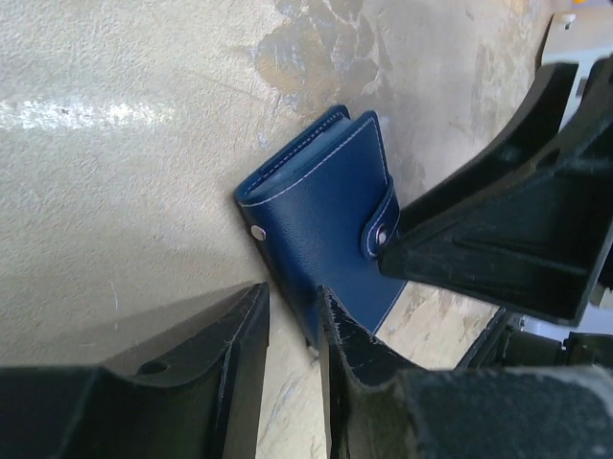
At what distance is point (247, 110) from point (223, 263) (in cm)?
5.6

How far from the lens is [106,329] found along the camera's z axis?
108 millimetres

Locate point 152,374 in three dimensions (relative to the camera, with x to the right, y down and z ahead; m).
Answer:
(-0.028, 0.027, 0.069)

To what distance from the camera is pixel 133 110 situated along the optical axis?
10.5 cm

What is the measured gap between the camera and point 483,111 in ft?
1.046

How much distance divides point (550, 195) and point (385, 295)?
88 millimetres

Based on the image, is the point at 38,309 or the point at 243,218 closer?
the point at 38,309

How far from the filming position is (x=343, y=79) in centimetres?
17.2

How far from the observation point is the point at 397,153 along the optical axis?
21.9cm

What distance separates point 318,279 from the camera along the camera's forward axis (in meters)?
0.153

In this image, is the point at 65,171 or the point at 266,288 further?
the point at 266,288

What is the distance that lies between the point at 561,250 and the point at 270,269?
4.62 inches

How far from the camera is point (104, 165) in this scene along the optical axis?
102 millimetres

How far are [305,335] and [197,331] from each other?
0.056 meters

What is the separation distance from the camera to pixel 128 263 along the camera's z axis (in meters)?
0.110

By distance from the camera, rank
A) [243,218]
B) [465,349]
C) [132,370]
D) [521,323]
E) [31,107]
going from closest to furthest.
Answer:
[31,107] → [132,370] → [243,218] → [465,349] → [521,323]

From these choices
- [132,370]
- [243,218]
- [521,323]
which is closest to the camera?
[132,370]

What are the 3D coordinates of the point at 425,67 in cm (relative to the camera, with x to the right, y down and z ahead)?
(7.4, -10.0, 22.9)

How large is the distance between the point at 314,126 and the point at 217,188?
52mm

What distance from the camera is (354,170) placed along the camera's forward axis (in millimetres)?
158

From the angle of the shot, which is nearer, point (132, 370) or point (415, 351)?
point (132, 370)

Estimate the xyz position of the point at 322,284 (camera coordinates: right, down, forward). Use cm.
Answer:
(0.7, 2.3, 15.6)

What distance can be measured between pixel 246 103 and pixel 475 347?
0.384m
